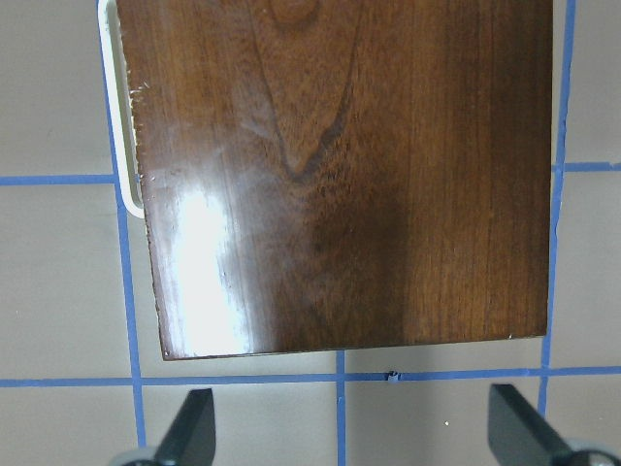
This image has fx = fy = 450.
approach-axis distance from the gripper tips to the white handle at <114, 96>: 7.9 inches
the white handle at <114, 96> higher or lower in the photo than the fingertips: higher
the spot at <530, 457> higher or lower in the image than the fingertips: lower
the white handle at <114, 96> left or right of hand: left
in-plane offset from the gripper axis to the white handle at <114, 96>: 6.5 inches to the left, 5.6 inches up
